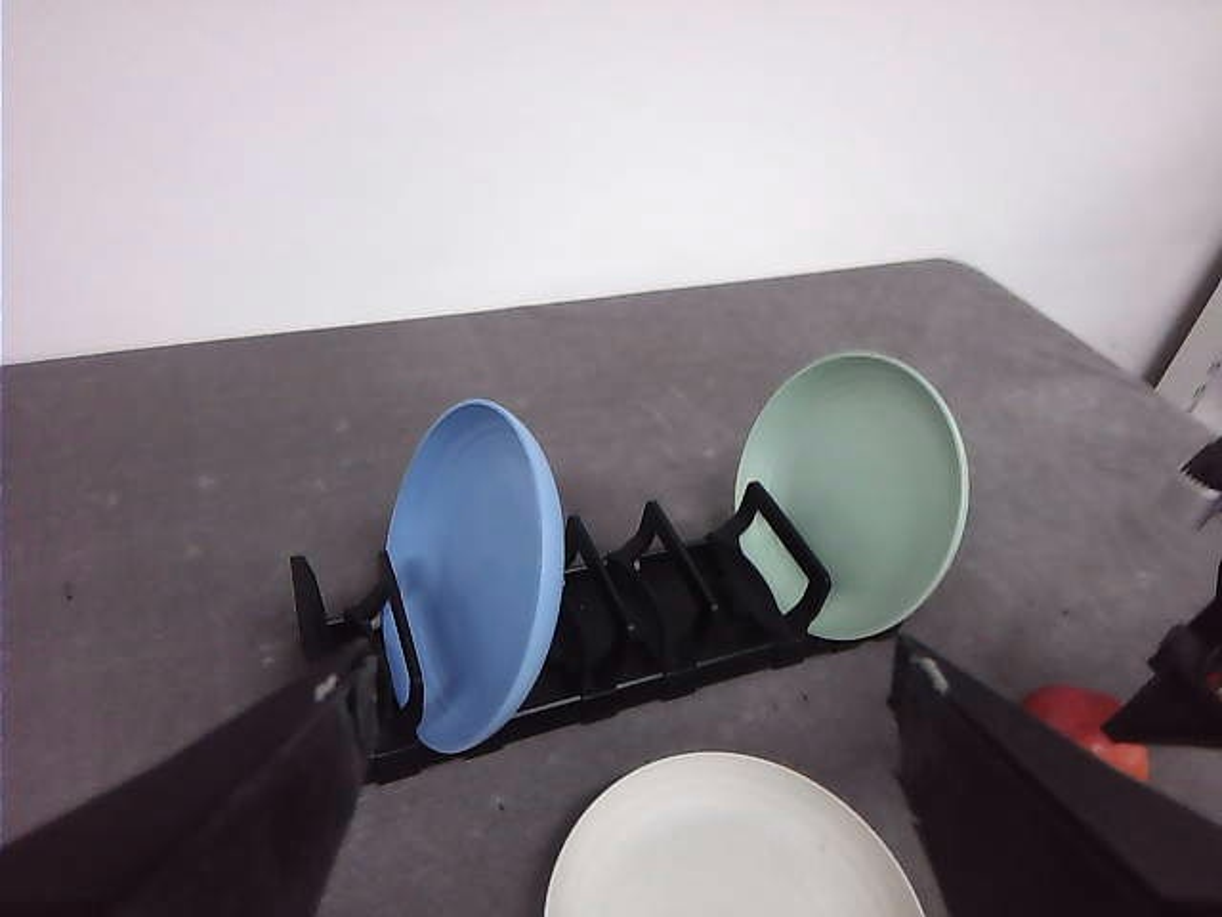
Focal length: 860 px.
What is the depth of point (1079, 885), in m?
0.08
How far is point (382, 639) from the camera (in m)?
0.55
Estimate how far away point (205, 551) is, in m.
0.61
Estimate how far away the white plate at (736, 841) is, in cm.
49.5
